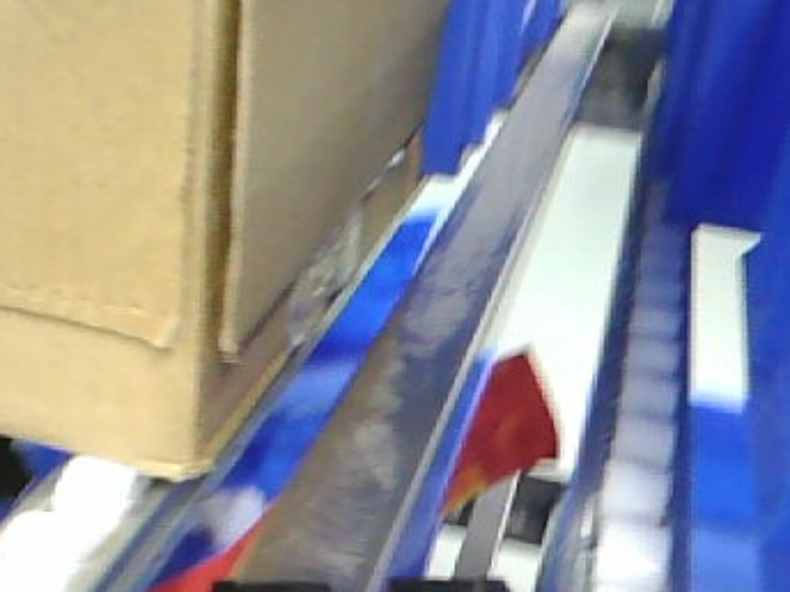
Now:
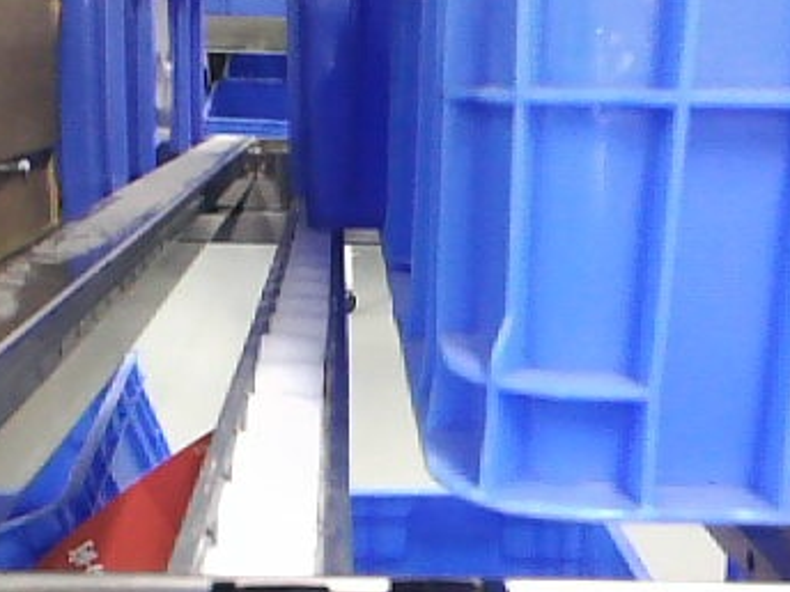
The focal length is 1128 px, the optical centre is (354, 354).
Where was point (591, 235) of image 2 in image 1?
out of view
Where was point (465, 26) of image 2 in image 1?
out of view
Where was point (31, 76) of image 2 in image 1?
[419, 64]
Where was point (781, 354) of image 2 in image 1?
out of view
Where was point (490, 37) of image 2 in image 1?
out of view
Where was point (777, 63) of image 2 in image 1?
out of view
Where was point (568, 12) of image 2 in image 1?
out of view
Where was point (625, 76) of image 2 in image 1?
out of view
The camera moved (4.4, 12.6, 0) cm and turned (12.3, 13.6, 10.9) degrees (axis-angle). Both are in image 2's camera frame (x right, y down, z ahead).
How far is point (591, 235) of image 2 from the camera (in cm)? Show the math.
In image 1: out of view, so can't triangulate
Estimated depth ≈ 22.2 cm
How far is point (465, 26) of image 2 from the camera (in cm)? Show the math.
In image 1: out of view, so can't triangulate
Estimated depth ≈ 24.3 cm
